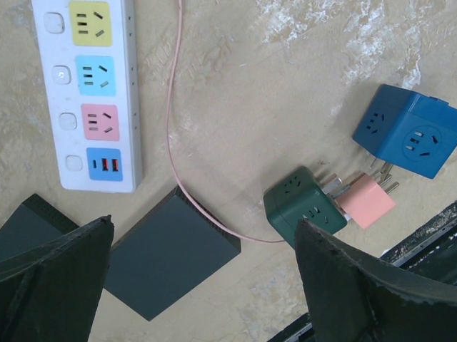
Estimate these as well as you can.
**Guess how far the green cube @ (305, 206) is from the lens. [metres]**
The green cube @ (305, 206) sits about 0.280 m away.

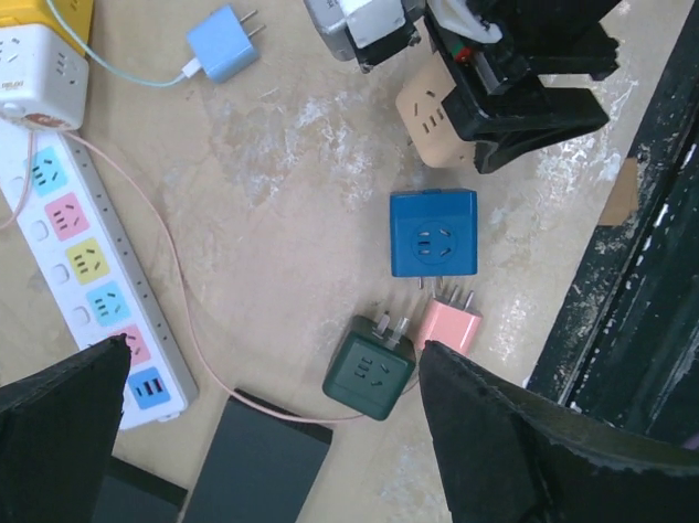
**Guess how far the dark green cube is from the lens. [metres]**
The dark green cube sits about 0.360 m away.

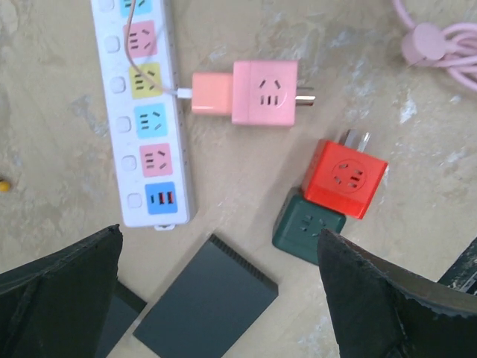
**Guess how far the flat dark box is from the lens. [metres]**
The flat dark box sits about 0.368 m away.

